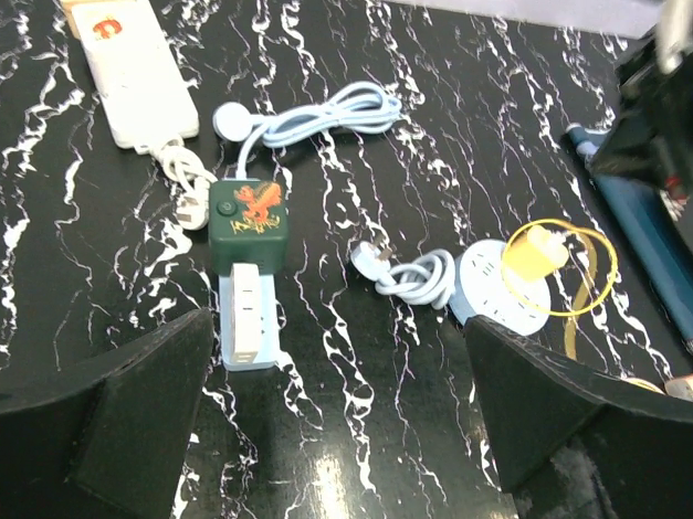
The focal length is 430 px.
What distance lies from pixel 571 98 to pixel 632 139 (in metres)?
0.408

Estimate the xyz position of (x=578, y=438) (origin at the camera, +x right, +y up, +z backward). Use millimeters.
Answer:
(43, -34, -79)

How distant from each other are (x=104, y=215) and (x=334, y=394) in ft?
0.838

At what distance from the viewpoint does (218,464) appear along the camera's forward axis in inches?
12.25

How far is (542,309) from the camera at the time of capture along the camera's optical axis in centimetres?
41.0

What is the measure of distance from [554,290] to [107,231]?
1.463ft

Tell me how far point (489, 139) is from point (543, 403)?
1.689 feet

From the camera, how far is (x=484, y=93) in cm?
59.8

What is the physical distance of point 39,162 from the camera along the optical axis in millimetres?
389

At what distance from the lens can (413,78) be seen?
1.887ft

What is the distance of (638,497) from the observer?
0.066m

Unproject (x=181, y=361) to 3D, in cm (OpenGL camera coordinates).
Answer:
(-4.5, -2.8, -11.8)

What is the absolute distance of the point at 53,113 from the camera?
41.8 cm

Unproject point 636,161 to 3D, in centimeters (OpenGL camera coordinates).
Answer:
(20.8, 7.0, -30.6)

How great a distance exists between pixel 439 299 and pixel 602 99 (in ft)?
1.660

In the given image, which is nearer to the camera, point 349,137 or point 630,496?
point 630,496

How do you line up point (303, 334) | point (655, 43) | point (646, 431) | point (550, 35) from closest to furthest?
point (646, 431), point (655, 43), point (303, 334), point (550, 35)

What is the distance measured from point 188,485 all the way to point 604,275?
1.548 feet

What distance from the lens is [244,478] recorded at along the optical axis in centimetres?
31.1

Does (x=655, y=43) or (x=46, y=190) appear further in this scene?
(x=46, y=190)

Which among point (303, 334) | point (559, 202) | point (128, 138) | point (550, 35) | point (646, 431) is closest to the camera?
point (646, 431)

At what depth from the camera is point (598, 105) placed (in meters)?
0.653

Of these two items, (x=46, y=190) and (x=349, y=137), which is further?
(x=349, y=137)
